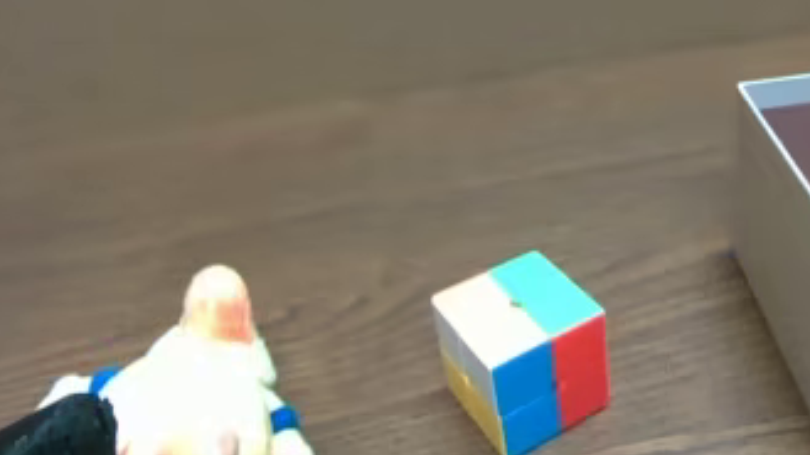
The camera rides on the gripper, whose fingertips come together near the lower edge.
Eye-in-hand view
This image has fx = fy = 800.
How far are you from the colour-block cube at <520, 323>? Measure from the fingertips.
Distance is 19.7 cm.
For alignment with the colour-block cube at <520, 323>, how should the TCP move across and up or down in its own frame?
It's 0.5 cm to the right and 11.2 cm down in the gripper's frame.
